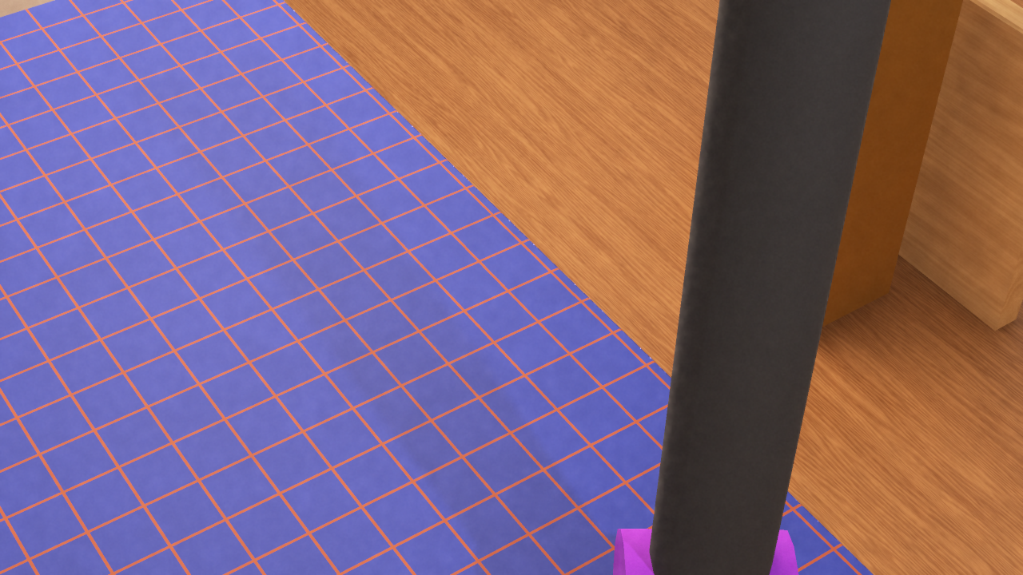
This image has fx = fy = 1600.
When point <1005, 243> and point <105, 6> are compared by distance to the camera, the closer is point <105, 6>.
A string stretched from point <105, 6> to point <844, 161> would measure 105.2 centimetres.
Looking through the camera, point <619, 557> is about 89.4 centimetres away.
